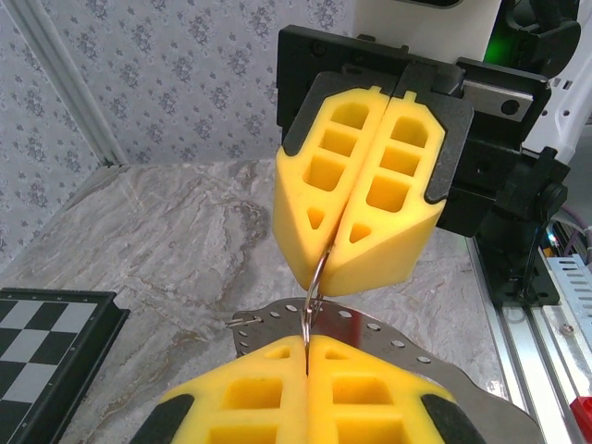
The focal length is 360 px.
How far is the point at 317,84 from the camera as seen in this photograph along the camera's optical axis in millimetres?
122

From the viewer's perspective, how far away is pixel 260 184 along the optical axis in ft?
2.162

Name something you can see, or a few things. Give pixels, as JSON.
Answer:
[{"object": "keyring", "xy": [317, 277]}, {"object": "grey perforated plate", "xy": [375, 326]}]

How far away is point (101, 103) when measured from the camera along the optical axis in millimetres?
778

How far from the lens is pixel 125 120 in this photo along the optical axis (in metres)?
0.802

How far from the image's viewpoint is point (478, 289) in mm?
436

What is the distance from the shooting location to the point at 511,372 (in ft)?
1.182

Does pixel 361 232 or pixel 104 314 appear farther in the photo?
pixel 104 314

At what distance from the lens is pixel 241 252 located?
21.23 inches

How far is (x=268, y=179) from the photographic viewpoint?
66.9 cm

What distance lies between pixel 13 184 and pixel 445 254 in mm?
728

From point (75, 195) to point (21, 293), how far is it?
12.20 inches

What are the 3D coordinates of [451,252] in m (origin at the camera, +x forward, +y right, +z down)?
(0.483, 0.202, 0.039)

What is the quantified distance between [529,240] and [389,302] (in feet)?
0.597

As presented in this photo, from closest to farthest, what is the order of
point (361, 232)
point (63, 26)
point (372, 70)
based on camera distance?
point (361, 232) < point (372, 70) < point (63, 26)

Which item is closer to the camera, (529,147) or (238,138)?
(529,147)

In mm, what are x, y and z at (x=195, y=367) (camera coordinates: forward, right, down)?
(413, -120, 166)

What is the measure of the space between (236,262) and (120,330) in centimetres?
17.3
